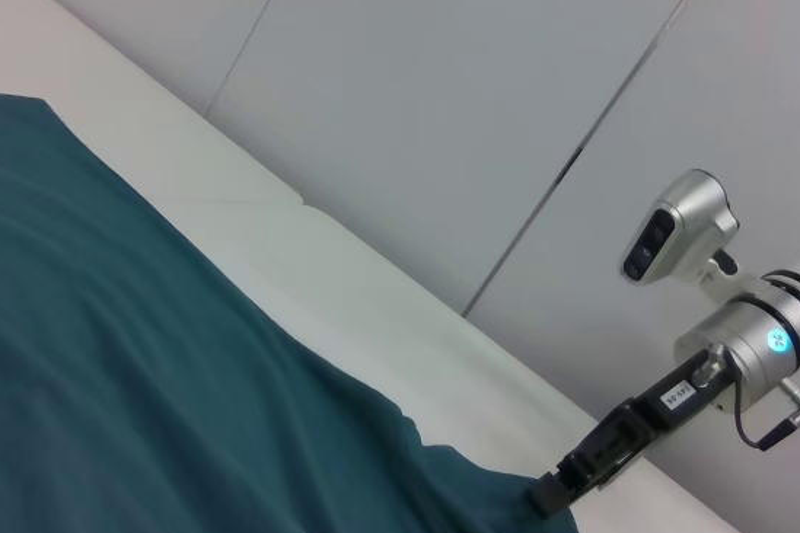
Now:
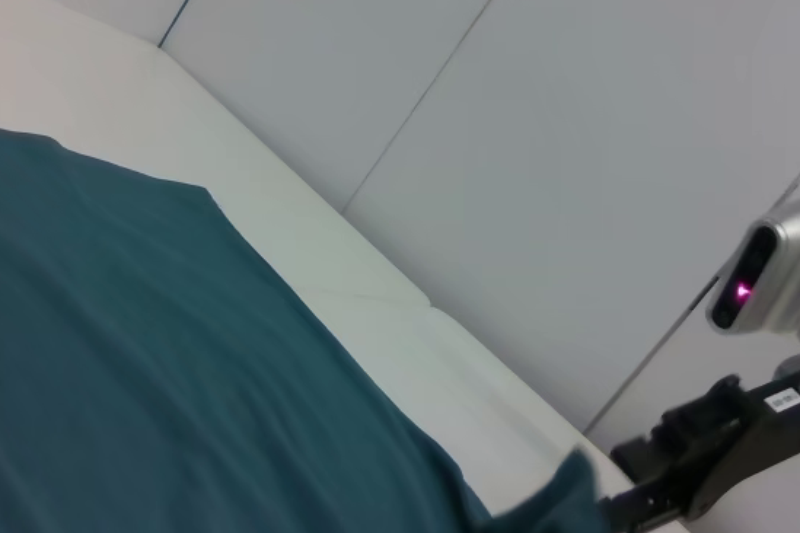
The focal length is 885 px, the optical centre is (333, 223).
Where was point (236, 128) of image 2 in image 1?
[82, 33]
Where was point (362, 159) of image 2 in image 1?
[221, 57]
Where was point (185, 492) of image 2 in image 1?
[19, 433]
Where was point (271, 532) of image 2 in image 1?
[123, 461]
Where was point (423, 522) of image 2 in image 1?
[294, 425]
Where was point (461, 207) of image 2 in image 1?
[327, 99]
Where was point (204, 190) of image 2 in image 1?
[42, 101]
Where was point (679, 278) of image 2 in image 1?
[545, 152]
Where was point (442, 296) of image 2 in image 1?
[316, 192]
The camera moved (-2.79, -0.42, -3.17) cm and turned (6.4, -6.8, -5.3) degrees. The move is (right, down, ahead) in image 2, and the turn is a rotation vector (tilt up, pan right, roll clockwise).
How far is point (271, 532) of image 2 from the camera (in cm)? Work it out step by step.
In image 1: (123, 461)
Lens distortion: small
With the camera's turn undone = (123, 461) rotated by (-6.4, 6.8, 5.3) degrees = (200, 548)
Parallax in x = 200 − 271 = -71 px
Pixels from centre = 200 − 333 = -133 px
Depth = (focal length × move right − pixels from centre × move ahead) ÷ parallax = (885 × (-2.79) − (-133) × (-3.17)) ÷ (-71) = (-2469.15 − 421.61) ÷ (-71) = -2890.76 ÷ (-71) = 40.7 cm
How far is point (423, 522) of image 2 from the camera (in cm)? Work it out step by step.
In image 1: (294, 425)
Lens distortion: small
With the camera's turn undone = (294, 425) rotated by (-6.4, 6.8, 5.3) degrees = (376, 533)
Parallax in x = 376 − 423 = -47 px
Pixels from centre = 376 − 333 = 43 px
Depth = (focal length × move right − pixels from centre × move ahead) ÷ parallax = (885 × (-2.79) − 43 × (-3.17)) ÷ (-47) = (-2469.15 − (-136.31)) ÷ (-47) = -2332.84 ÷ (-47) = 49.6 cm
